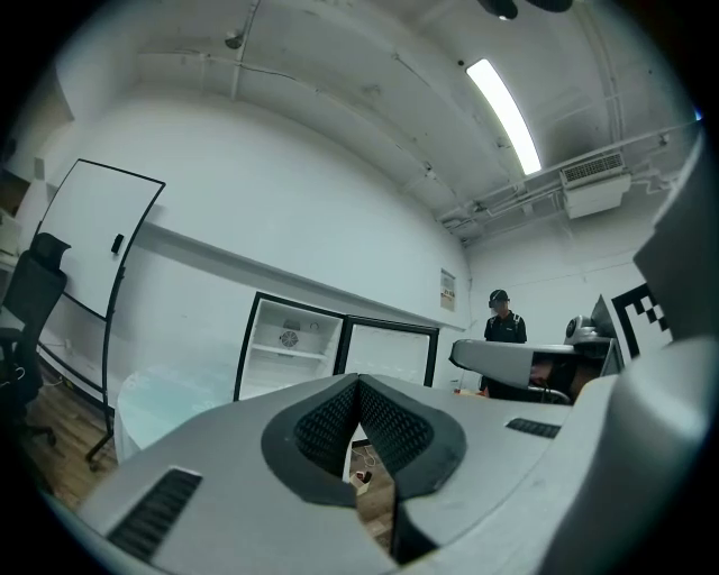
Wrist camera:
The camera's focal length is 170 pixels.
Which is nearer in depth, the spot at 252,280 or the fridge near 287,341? the fridge near 287,341
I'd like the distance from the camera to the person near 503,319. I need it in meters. about 1.236 meters
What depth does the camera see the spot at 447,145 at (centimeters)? about 144.0 centimeters
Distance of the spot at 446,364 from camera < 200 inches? yep
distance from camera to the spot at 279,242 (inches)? about 43.3 inches
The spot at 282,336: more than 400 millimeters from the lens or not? yep
